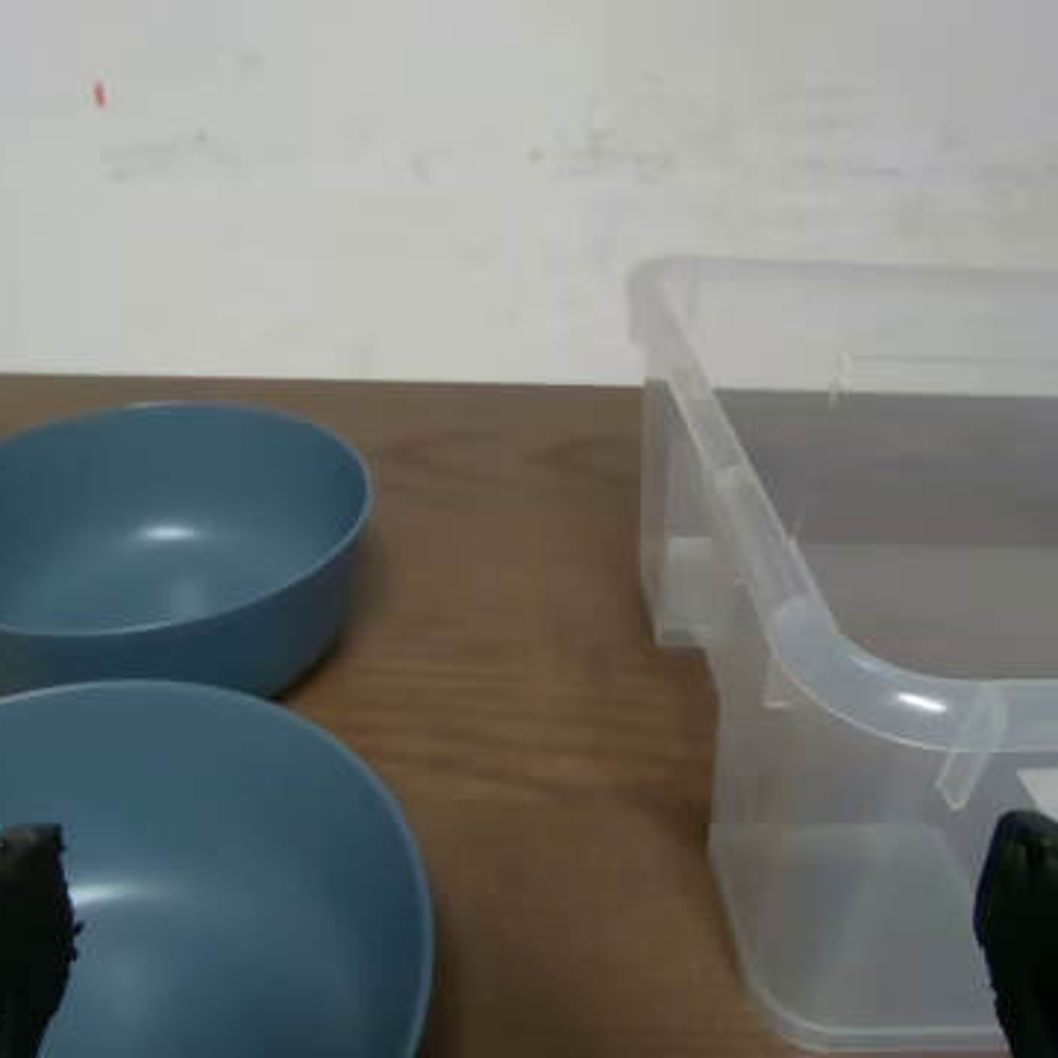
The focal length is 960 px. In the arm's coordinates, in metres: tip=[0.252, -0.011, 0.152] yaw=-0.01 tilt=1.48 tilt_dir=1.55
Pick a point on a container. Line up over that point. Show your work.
Container: at (933, 436)
Where the gripper would land: below the image
Error right in the image ≈ 0.196 m
Error up in the image ≈ 0.317 m
Image right, in the arm's axes = (cos(yaw), sin(yaw)) = (cos(-0.01), sin(-0.01)) = (1.000, -0.010)
Image up, in the arm's axes = (-sin(yaw), cos(yaw)) = (0.010, 1.000)
Move = error right · image right + error up · image up = 0.196 · (1.000, -0.010) + 0.317 · (0.010, 1.000) = (0.199, 0.315) m
Goal = tip + move = (0.252, -0.011) + (0.199, 0.315) = (0.451, 0.304) m
Distance to move = √(0.199² + 0.315²) = 0.373 m
Lined up already (within 0.02 m)? 0.373 ≥ 0.02, so no
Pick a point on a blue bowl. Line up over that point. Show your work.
Blue bowl: at (124, 548)
Where the gripper would land: below the image
Error right in the image ≈ -0.152 m
Error up in the image ≈ 0.279 m
Image right, in the arm's axes = (cos(yaw), sin(yaw)) = (cos(-0.01), sin(-0.01)) = (1.000, -0.010)
Image up, in the arm's axes = (-sin(yaw), cos(yaw)) = (0.010, 1.000)
Move = error right · image right + error up · image up = -0.152 · (1.000, -0.010) + 0.279 · (0.010, 1.000) = (-0.149, 0.281) m
Goal = tip + move = (0.252, -0.011) + (-0.149, 0.281) = (0.103, 0.270) m
Distance to move = √((-0.149)² + 0.281²) = 0.318 m
Lined up already (within 0.02 m)? 0.318 ≥ 0.02, so no
